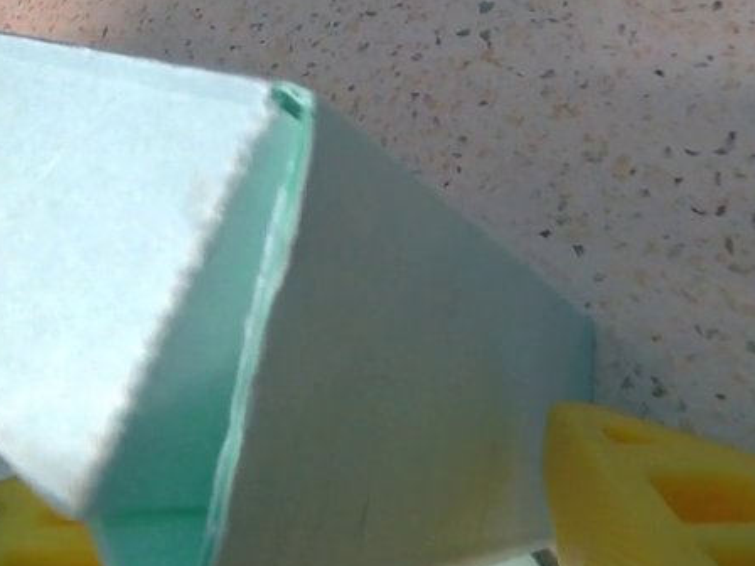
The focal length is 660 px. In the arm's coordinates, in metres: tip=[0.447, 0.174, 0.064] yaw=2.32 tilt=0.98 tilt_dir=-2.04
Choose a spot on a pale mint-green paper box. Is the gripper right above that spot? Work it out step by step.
Pale mint-green paper box: at (209, 319)
Where the gripper would land: (406, 435)
Error right in the picture: about 0.005 m (measured in the arm's xy plane; from this camera angle, the point appears left of the landing spot)
Error up in the picture: about 0.006 m
Picture right, in the arm's axes = (cos(yaw), sin(yaw)) = (cos(2.32), sin(2.32)) = (-0.681, 0.732)
Picture up, in the arm's axes = (-sin(yaw), cos(yaw)) = (-0.732, -0.681)
Move = error right * picture right + error up * picture up = 0.005 * (-0.681, 0.732) + 0.006 * (-0.732, -0.681) = (-0.008, 0.000) m
Goal = tip + move = (0.447, 0.174) + (-0.008, 0.000) = (0.439, 0.174) m
Distance to move = sqrt((-0.008)^2 + 0.000^2) = 0.008 m
Lined up (within 0.02 m)? 0.008 < 0.02, so yes
